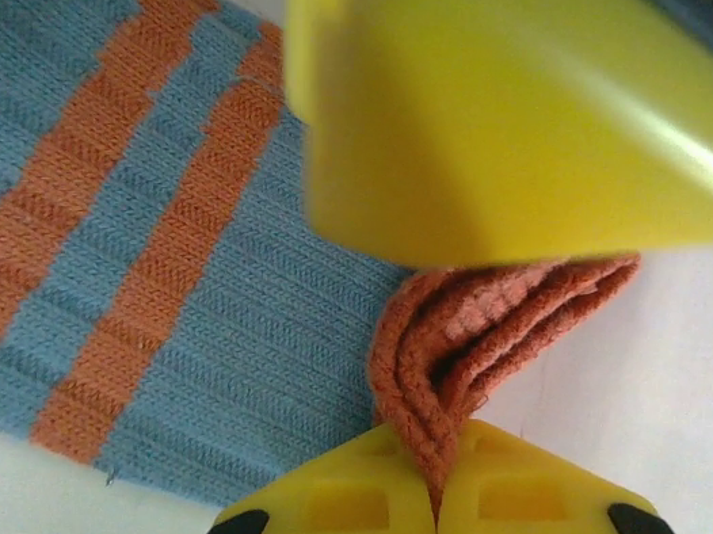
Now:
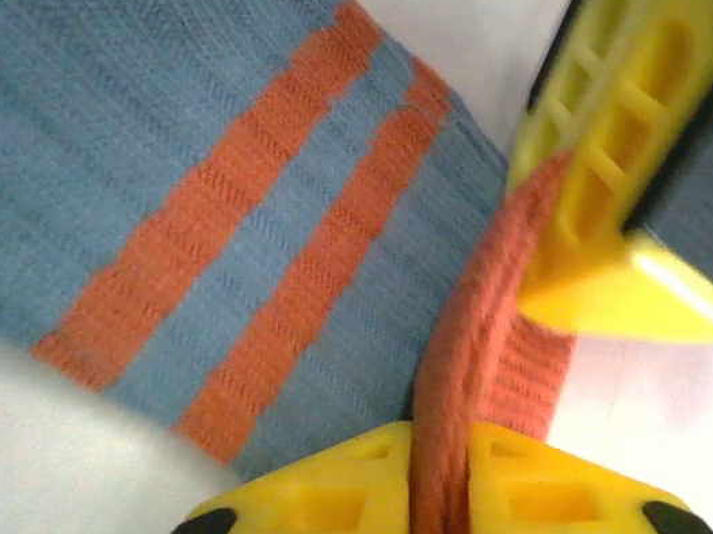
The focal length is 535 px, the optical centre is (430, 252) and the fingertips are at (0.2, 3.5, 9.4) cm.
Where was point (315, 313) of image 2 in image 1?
[165, 311]
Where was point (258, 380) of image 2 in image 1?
[111, 383]
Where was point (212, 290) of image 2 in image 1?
[42, 309]
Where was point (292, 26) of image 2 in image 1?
[93, 23]
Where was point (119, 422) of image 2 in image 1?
out of view
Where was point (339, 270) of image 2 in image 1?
[187, 264]
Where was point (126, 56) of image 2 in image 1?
out of view
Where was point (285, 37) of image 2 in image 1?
[87, 36]
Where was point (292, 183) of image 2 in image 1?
[120, 188]
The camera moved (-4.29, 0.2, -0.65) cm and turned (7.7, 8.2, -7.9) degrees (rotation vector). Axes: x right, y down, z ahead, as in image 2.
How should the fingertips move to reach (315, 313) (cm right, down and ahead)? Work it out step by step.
Same point in image 1: (165, 311)
Lens distortion: small
With the camera's turn undone = (165, 311) rotated by (-7.7, -8.2, 7.9) degrees = (43, 347)
Disparity in x = 43 - 315 = -272 px
Pixels from centre = 43 - 430 = -387 px
Depth = (focal length · move right - pixels from centre · move ahead) / disparity = (535 · (-4.29) - (-387) · (-0.65)) / (-272) = (-2295.15 - 251.55) / (-272) = -2546.7 / (-272) = 9.4 cm
Right of the camera = (x - centre x) · depth / focal length = (315 - 430) · 9.4 / 535 = -2.0 cm
Down from the camera = (y - centre y) · depth / focal length = (313 - 252) · 9.4 / 535 = 1.1 cm
From the fingertips = (right, down, depth) - fingertips = (-2.0, 1.1, 9.4) - (0.2, 3.5, 9.4) = (-2.2, -2.4, 0.0) cm
Is that point where the fingertips would close? no
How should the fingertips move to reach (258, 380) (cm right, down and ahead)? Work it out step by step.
Same point in image 1: (111, 383)
Lens distortion: small
With the camera's turn undone = (111, 383) rotated by (-7.7, -8.2, 7.9) degrees = (-43, 423)
Disparity in x = -43 - 258 = -301 px
Pixels from centre = -43 - 430 = -473 px
Depth = (focal length · move right - pixels from centre · move ahead) / disparity = (535 · (-4.29) - (-473) · (-0.65)) / (-301) = (-2295.15 - 307.45) / (-301) = -2602.6 / (-301) = 8.6 cm
Right of the camera = (x - centre x) · depth / focal length = (258 - 430) · 8.6 / 535 = -2.8 cm
Down from the camera = (y - centre y) · depth / focal length = (380 - 252) · 8.6 / 535 = 2.1 cm
From the fingertips = (right, down, depth) - fingertips = (-2.8, 2.1, 8.6) - (0.2, 3.5, 9.4) = (-3.0, -1.4, -0.8) cm
Is that point where the fingertips would close? maybe
